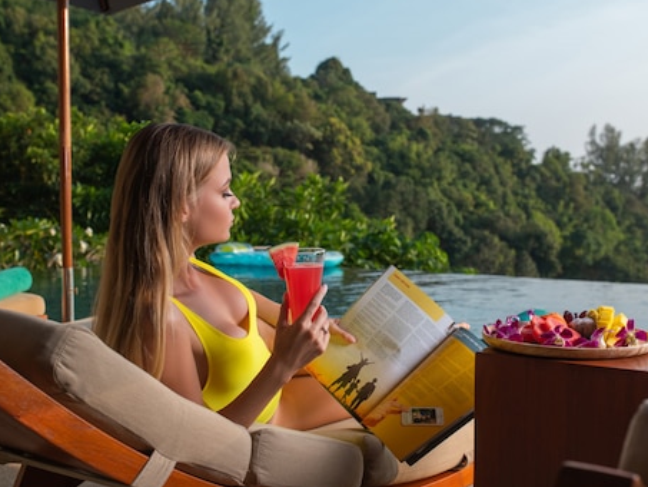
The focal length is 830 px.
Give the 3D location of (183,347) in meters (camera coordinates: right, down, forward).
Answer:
(-0.27, 0.20, 1.63)

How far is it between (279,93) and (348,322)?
59.1 feet

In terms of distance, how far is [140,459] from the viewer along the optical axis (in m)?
1.32

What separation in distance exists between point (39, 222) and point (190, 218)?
25.2 ft

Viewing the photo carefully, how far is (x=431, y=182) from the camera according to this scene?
65.3 feet

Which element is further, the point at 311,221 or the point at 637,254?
the point at 637,254

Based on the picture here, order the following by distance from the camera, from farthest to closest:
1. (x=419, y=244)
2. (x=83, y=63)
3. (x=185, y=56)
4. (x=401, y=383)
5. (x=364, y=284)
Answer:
(x=185, y=56), (x=83, y=63), (x=419, y=244), (x=364, y=284), (x=401, y=383)

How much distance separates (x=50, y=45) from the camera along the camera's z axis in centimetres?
1659

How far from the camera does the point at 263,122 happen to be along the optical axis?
61.4ft

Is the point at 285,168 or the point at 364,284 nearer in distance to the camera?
the point at 364,284

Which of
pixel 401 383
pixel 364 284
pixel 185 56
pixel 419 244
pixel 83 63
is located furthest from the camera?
pixel 185 56

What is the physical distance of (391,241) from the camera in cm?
1016

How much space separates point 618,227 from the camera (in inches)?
873

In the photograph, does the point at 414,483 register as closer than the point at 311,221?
Yes

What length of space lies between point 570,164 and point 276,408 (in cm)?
2188

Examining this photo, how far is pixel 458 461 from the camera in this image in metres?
1.92

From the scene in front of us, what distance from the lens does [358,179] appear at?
19748mm

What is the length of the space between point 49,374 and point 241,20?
25162mm

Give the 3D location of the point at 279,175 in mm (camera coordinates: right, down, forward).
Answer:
(-964, -1477, 18159)

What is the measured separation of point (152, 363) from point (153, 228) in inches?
10.6

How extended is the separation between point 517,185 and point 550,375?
66.9 feet

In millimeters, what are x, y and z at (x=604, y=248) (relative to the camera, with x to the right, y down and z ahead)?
(7135, 128, 21278)

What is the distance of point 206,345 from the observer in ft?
5.55
